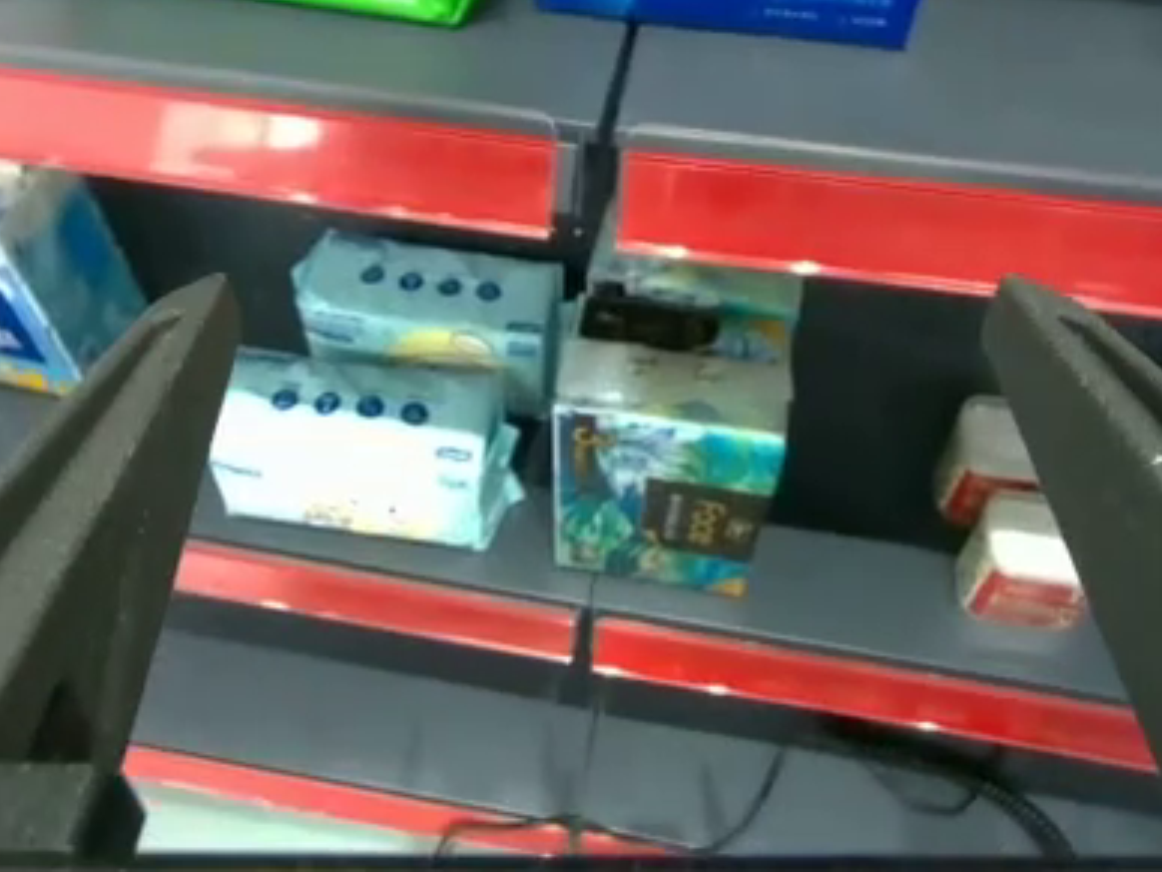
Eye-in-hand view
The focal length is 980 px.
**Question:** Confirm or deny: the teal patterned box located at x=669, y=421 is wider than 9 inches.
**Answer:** no

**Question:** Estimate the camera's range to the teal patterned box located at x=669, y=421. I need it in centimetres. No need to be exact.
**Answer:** around 54 centimetres

